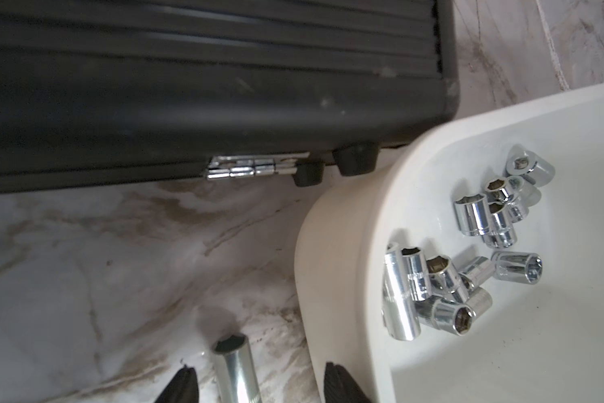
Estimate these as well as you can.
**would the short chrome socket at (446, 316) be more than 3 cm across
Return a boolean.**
False

